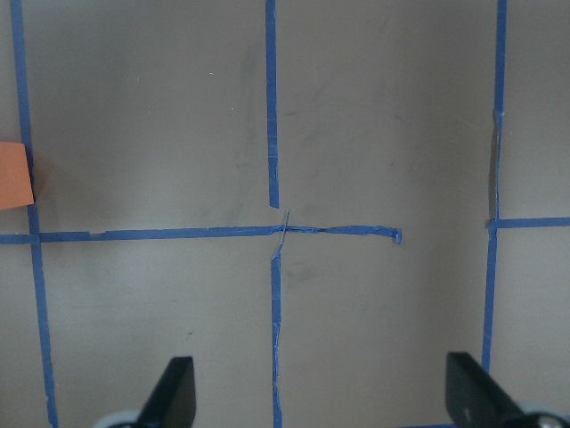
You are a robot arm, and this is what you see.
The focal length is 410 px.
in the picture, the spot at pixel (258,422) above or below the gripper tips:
Below
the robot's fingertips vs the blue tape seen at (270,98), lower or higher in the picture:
Lower
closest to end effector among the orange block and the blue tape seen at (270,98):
The blue tape
